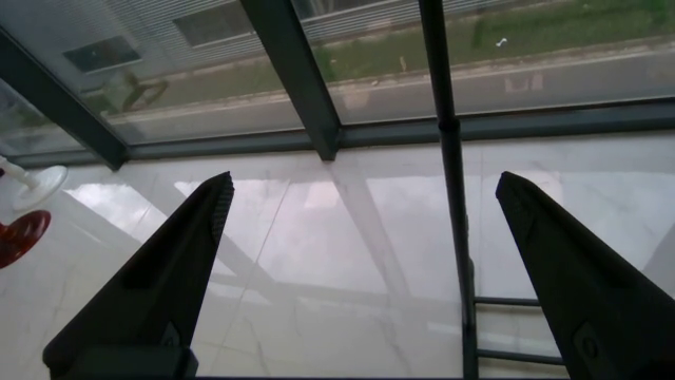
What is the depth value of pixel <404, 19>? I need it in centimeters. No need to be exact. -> 109
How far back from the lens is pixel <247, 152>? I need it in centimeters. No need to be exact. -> 171
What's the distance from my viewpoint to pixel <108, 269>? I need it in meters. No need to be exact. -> 1.54
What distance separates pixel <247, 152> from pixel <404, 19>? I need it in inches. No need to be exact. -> 38
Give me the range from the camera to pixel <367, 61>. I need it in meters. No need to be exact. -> 1.24
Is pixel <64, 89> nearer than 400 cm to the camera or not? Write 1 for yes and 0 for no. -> 1
